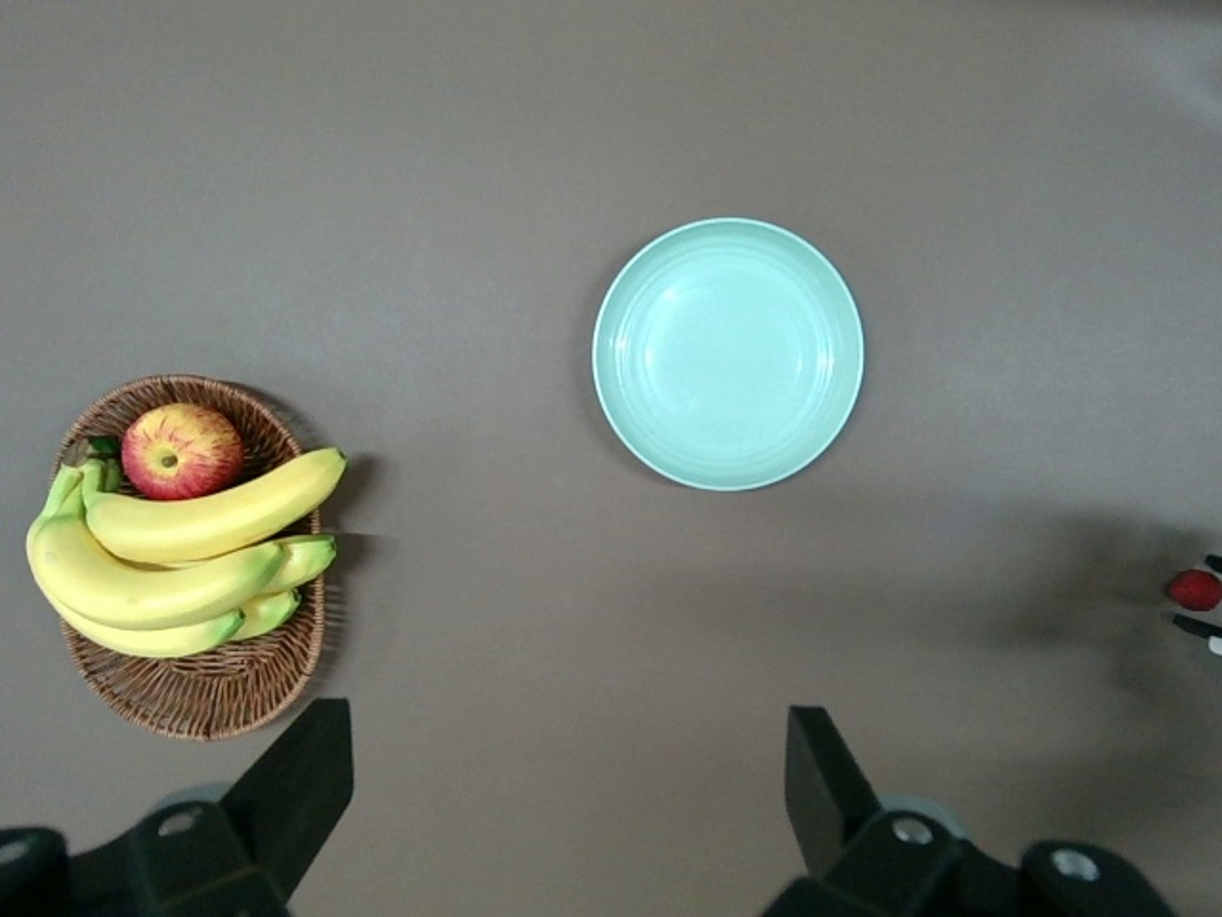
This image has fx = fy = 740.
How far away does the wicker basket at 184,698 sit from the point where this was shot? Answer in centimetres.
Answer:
Maybe 57.7cm.
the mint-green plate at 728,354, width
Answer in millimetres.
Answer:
200mm or so.
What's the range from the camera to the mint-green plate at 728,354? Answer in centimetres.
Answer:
56.2cm, roughly.
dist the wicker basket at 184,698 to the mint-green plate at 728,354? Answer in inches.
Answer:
19.8in or so.
